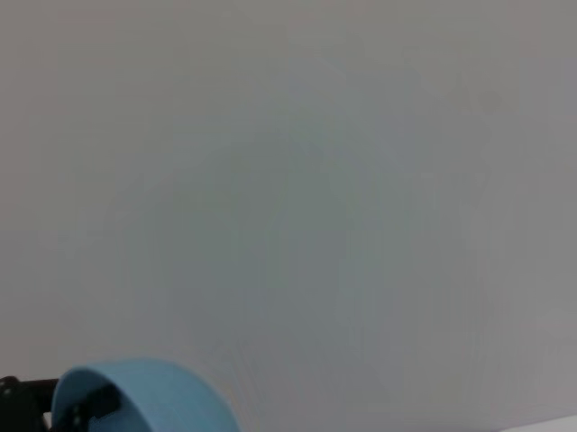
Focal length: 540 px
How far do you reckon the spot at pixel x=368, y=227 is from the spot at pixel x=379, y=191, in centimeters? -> 3.3
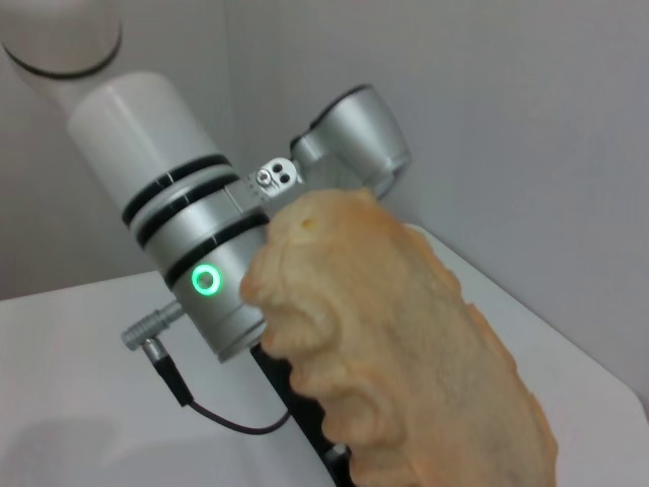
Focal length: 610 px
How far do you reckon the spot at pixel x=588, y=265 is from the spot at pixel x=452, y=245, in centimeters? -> 20.8
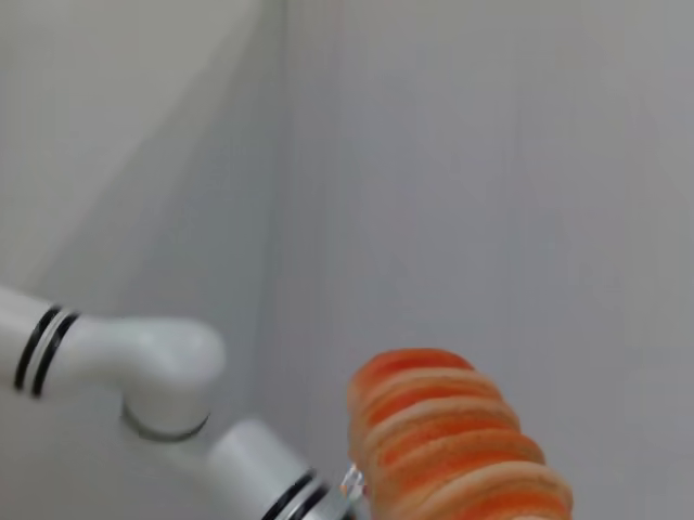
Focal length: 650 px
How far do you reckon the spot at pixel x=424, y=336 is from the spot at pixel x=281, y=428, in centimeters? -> 53.5
